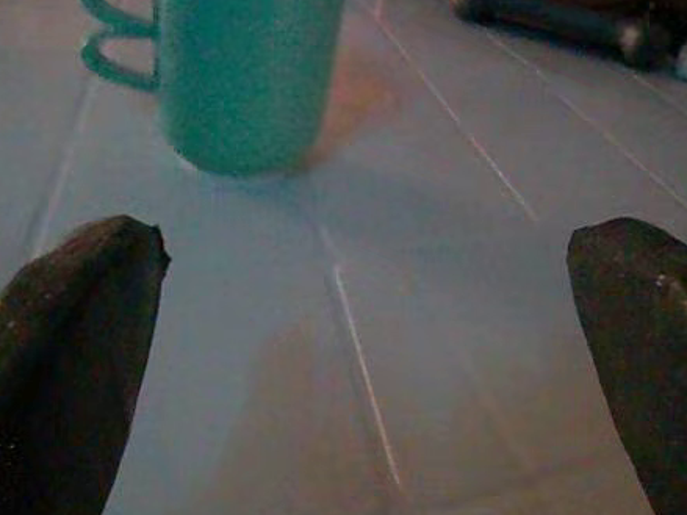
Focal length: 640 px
Q1. The point at 263,213 vs the point at 517,379, which is nearer the lens? Reply in plain English.
A1. the point at 517,379

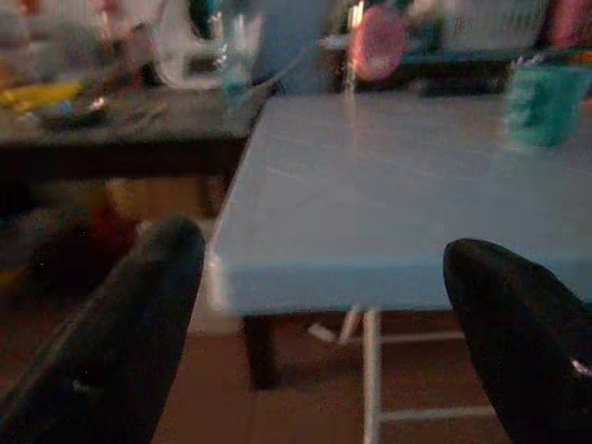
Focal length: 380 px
Q2. The point at 553,202 vs the point at 577,314, which is nearer the lens? Reply in plain English.
A2. the point at 577,314

